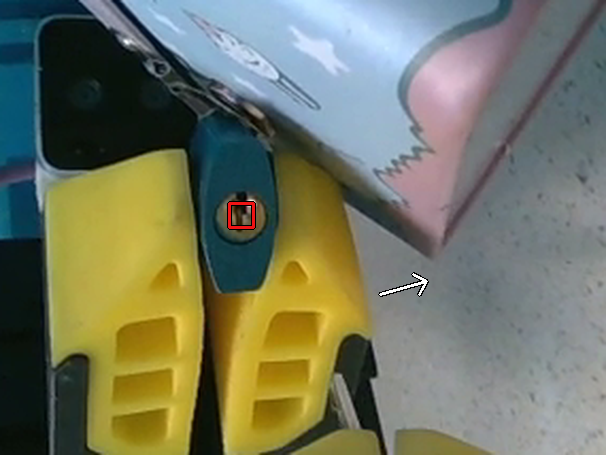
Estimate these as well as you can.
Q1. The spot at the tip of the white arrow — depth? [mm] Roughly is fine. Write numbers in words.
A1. Five hundred thirteen millimetres

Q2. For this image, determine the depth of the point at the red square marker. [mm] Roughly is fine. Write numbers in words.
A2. One hundred thirty-four millimetres

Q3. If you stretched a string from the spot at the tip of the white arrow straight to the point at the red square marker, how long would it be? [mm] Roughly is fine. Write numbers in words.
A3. Three hundred eighty-nine millimetres

